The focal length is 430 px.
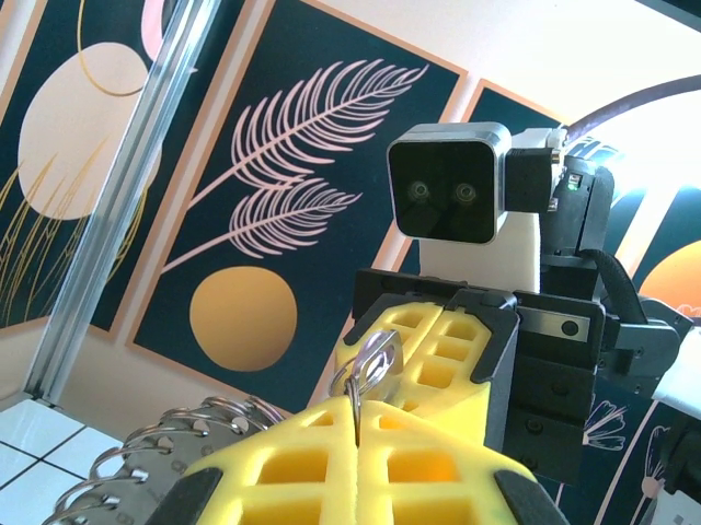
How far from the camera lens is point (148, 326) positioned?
71.4 centimetres

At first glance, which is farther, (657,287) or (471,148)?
(657,287)

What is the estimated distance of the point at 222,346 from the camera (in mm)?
716

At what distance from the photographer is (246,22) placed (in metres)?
0.67

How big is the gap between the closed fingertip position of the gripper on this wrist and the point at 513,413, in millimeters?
101

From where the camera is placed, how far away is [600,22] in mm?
659

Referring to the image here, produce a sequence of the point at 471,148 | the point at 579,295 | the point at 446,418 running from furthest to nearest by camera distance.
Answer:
1. the point at 579,295
2. the point at 471,148
3. the point at 446,418

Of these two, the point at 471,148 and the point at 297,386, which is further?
the point at 297,386

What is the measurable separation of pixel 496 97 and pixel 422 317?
62.2 cm

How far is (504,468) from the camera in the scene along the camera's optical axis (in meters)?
0.07

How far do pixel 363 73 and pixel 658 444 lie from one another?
0.78 meters

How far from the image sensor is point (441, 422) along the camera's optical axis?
0.11 metres

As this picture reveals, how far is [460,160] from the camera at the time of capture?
0.507 feet

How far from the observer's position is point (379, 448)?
0.231 feet

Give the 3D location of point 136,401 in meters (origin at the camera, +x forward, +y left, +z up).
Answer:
(0.724, 0.357, -0.231)

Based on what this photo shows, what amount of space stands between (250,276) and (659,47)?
0.73 metres

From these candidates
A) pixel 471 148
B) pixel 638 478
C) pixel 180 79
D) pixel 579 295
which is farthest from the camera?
pixel 638 478

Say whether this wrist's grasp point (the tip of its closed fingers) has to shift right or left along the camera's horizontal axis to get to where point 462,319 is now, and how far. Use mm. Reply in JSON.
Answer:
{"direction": "right", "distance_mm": 38}

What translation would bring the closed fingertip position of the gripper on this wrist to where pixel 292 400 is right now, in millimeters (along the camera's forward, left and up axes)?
(630, 94, -193)

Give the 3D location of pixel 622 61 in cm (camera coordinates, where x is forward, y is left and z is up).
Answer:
(66.3, -42.4, 31.5)

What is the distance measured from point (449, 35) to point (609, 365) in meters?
0.58

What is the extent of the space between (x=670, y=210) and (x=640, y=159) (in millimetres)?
97

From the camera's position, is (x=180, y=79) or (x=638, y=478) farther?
(x=638, y=478)

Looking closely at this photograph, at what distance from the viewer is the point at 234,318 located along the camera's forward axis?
0.71m

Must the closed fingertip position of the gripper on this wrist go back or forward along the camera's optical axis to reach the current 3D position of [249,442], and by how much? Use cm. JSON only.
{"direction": "back", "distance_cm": 2.1}

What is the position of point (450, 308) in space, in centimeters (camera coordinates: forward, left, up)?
(15.7, -3.7, -1.6)

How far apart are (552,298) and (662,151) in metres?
0.68
